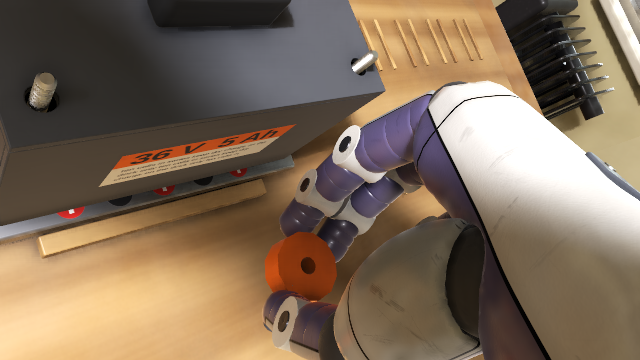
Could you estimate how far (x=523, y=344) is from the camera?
0.249 feet

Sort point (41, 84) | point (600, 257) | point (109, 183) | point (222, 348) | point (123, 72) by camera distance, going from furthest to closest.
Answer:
point (222, 348) > point (109, 183) > point (123, 72) > point (41, 84) > point (600, 257)

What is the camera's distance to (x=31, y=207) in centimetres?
22.1

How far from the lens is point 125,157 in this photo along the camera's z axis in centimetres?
20.2

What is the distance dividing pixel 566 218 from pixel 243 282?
24.6 cm

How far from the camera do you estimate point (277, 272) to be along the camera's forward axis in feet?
0.601

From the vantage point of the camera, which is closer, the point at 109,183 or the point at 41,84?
the point at 41,84

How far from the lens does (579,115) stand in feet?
5.457

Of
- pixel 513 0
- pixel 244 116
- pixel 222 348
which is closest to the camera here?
pixel 244 116

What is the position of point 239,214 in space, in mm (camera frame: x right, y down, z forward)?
(-51, 22, 319)

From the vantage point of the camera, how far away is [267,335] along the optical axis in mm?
304

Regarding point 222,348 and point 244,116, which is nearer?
point 244,116

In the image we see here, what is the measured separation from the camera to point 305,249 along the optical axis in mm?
193

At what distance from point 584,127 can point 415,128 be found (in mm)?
1740

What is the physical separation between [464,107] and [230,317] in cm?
21.6

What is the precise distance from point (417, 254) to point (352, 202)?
98mm

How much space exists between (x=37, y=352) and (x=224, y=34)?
170mm

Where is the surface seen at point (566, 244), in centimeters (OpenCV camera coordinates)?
(3.9, 1.0, 7.9)

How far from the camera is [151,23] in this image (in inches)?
7.61

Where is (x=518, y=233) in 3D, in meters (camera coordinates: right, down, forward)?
(0.034, 0.009, 0.086)

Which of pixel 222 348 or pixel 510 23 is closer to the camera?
pixel 222 348

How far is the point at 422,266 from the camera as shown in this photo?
0.099 metres

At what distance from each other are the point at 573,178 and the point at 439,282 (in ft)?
0.103
